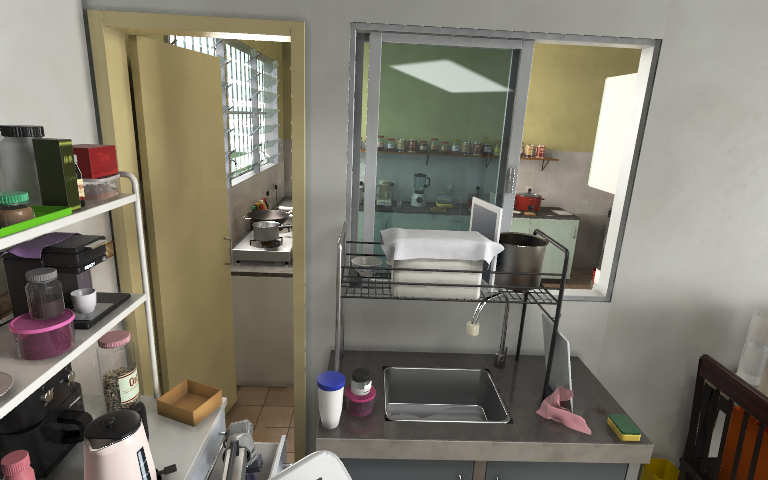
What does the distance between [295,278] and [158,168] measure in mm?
751

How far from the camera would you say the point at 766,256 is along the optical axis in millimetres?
1864

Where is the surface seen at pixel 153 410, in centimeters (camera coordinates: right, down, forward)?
(-75.4, 55.8, 145.4)

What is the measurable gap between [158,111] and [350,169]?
857mm

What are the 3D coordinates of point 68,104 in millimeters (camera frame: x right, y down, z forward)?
(-1060, -455, 1492)

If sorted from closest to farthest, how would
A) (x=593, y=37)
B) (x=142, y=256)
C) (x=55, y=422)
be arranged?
(x=55, y=422) → (x=142, y=256) → (x=593, y=37)

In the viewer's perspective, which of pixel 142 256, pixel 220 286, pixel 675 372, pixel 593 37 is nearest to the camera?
pixel 142 256

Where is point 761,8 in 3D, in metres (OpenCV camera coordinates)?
(1.363, -0.836, 1.605)

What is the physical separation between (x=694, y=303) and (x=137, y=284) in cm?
236.7

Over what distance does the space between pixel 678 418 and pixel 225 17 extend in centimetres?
256.4

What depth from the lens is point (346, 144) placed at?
1.693 metres

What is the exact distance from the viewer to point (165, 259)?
1979 mm

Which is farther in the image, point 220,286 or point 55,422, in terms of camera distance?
point 220,286

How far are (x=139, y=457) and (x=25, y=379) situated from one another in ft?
1.023

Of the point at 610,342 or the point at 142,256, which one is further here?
the point at 610,342

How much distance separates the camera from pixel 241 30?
61.71 inches

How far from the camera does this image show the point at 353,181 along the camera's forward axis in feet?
5.859

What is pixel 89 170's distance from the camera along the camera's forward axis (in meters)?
1.172

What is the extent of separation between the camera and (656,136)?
67.61 inches

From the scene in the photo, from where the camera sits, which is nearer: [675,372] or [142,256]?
[142,256]

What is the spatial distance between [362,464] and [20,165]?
4.197 feet

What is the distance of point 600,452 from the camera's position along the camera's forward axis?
1.439m

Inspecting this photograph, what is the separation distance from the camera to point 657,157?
1.739 meters
